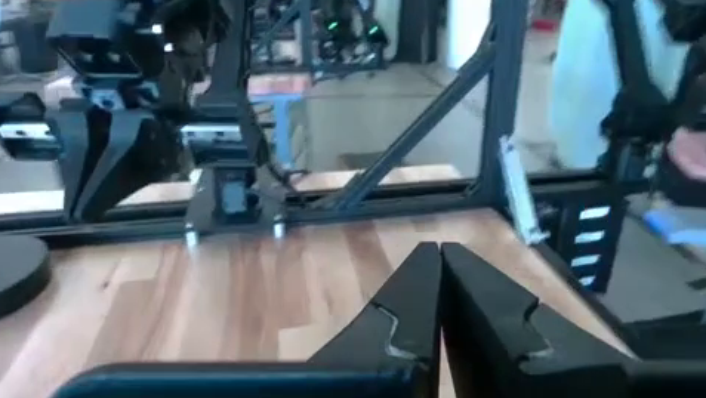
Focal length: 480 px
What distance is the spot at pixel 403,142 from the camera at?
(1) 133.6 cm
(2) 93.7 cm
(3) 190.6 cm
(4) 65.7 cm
(4)
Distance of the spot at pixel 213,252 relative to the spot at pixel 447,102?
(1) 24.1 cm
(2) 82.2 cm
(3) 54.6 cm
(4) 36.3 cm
(4)
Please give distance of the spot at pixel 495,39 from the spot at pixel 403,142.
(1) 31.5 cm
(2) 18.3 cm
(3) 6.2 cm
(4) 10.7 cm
(2)
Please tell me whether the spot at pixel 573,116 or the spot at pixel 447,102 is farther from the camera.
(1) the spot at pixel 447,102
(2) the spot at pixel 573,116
(2)
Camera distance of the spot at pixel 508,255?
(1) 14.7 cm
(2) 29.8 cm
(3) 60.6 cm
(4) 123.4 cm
(3)
